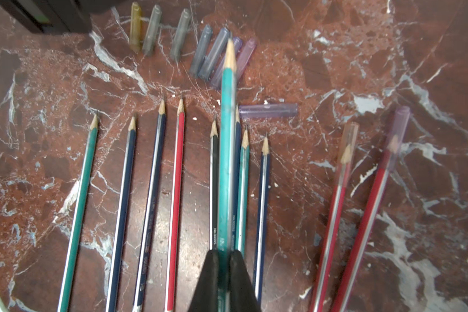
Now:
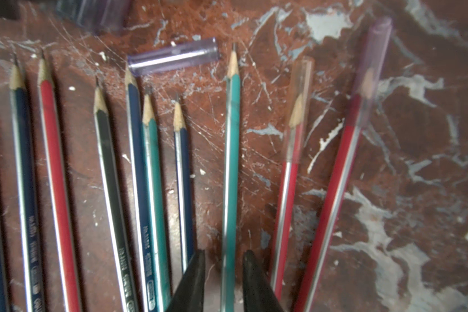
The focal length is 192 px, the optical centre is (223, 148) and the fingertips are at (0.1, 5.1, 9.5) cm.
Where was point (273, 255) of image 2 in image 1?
[322, 252]
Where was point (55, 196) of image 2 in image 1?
[174, 186]
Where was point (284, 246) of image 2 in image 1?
[332, 247]
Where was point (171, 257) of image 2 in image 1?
[246, 242]
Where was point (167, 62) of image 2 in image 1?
[263, 113]
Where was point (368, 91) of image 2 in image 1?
[394, 148]
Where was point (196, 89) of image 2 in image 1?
[277, 131]
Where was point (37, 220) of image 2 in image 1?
[156, 200]
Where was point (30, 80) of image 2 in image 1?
[168, 109]
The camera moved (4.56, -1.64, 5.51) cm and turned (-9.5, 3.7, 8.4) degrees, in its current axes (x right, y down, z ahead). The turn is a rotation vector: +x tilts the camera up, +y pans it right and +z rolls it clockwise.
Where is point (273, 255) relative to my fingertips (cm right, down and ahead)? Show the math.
Same point in image 1: (322, 252)
Lens distortion: small
With the camera's turn undone = (322, 252) rotated by (9.5, -3.7, -8.4) degrees = (312, 199)
Disparity in y = 199 − 255 = -56 px
Pixels from centre = 199 − 148 = 51 px
Depth = (focal length × move down − pixels from centre × move ahead) / disparity = (192 × (-1.64) − 51 × 5.51) / (-56) = (-314.88 − 281.01) / (-56) = -595.89 / (-56) = 10.6 cm
Right of the camera ≈ 2.8 cm
Down from the camera ≈ 5.5 cm
From the fingertips = (right, down, depth) − fingertips = (2.8, 5.5, 10.6) − (0.1, 5.1, 9.5) = (2.7, 0.4, 1.1) cm
If I closed now, would that point be between the fingertips? maybe
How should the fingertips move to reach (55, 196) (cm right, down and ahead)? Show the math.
Same point in image 1: (174, 186)
Lens distortion: small
With the camera's turn undone = (174, 186) rotated by (9.5, -3.7, -8.4) degrees = (166, 162)
Disparity in x = 166 − 55 = 111 px
Pixels from centre = 166 − 223 = -57 px
Depth = (focal length × move right − pixels from centre × move ahead) / disparity = (192 × 4.56 − (-57) × 5.51) / 111 = (875.52 − (-314.07)) / 111 = 1189.59 / 111 = 10.7 cm
Right of the camera ≈ -9.4 cm
Down from the camera ≈ 2.5 cm
From the fingertips = (right, down, depth) − fingertips = (-9.4, 2.5, 10.7) − (0.1, 5.1, 9.5) = (-9.5, -2.6, 1.2) cm
If I closed now, would that point be between the fingertips? no
